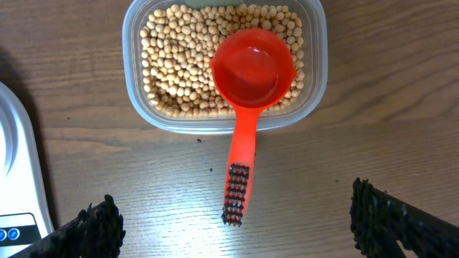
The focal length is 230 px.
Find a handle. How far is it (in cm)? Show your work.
Location: (241, 158)
Edges: (228, 159), (253, 162)
Size in the image = √((253 - 228)² + (162 - 159)²) = 25 px
Physical size ≈ 2.1 cm
Depth = focal length · physical size / size in the image = 230 · 2.1 / 25 = 19.3 cm
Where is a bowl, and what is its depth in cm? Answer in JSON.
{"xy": [275, 119], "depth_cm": 19.7}
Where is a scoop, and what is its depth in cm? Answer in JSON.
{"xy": [254, 74], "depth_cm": 19.3}
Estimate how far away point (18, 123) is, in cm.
23.5
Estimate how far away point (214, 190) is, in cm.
26.8
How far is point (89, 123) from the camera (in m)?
0.26
